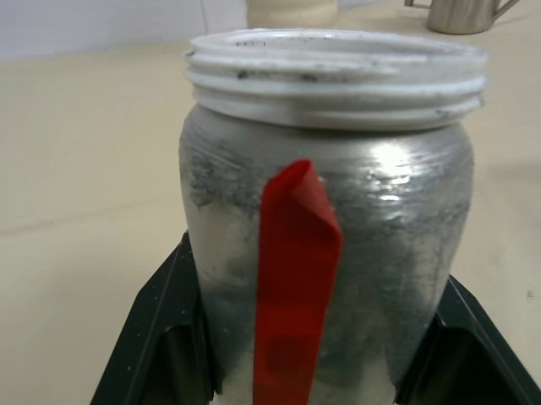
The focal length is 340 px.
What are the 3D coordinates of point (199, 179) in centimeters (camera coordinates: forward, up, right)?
(5.7, 0.4, -1.2)

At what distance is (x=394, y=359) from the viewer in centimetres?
5.9

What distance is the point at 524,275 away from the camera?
150mm

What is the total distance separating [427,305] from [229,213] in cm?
3.7

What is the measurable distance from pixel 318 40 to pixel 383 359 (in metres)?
0.068

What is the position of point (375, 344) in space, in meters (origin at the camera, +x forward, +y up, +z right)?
(0.056, -0.024, 0.018)

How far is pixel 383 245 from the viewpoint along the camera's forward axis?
52mm

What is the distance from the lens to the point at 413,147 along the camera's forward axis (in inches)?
2.13

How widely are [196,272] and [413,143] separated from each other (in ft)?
0.155

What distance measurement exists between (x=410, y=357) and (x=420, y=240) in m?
0.024

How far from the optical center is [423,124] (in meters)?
0.053

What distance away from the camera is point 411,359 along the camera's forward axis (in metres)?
0.062

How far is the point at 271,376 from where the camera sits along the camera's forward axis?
2.32 inches

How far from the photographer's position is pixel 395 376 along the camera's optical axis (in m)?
0.062

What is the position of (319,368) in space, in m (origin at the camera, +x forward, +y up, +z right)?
(0.057, -0.028, 0.008)

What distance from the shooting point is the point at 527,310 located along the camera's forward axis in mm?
137

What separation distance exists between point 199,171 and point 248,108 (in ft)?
0.044

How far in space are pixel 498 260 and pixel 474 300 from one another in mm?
115
